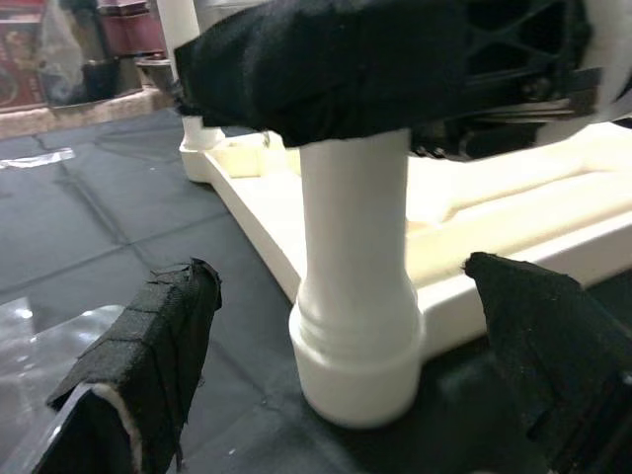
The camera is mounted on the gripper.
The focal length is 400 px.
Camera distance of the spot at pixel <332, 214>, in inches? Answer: Roughly 5.0 in from the viewpoint.
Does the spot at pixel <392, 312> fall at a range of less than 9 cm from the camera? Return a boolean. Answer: False
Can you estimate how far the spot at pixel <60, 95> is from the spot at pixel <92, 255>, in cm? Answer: ~90.4 cm
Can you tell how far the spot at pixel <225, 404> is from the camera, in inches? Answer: Roughly 7.0 in.
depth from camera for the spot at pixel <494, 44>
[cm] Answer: Roughly 7.3 cm from the viewpoint.
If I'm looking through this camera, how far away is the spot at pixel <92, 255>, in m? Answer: Depth: 0.304 m.
